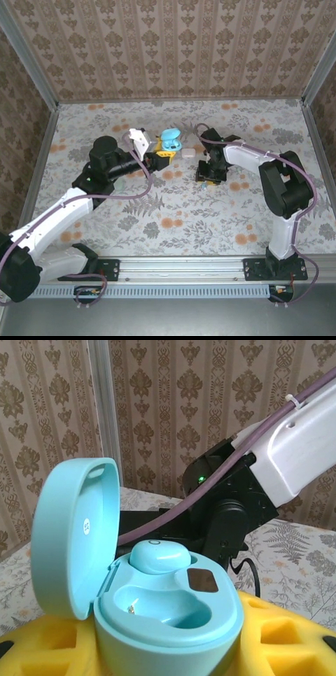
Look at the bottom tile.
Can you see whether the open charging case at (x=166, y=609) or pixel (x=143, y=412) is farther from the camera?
It would be pixel (x=143, y=412).
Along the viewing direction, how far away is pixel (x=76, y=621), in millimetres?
Close to 66 mm.
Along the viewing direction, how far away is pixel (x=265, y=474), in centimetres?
Roughly 21.0 cm from the viewpoint.
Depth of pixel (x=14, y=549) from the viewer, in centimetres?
Maybe 61.8 cm.
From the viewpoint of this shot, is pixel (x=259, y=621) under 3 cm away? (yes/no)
No
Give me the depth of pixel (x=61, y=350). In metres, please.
0.637 m, roughly.
